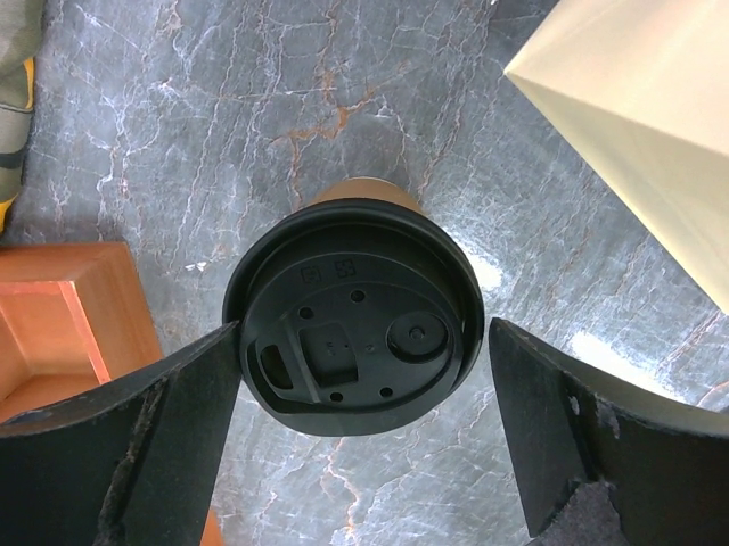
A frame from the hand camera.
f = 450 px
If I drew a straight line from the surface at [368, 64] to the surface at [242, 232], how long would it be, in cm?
It's about 10.6 cm.
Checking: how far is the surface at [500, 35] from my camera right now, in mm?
193 mm from the camera.
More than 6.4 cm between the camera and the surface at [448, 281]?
Yep.
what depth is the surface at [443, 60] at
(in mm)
Maybe 198 mm.
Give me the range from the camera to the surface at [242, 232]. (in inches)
The depth is 9.4 in.
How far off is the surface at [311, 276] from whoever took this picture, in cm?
That's 12.7 cm.
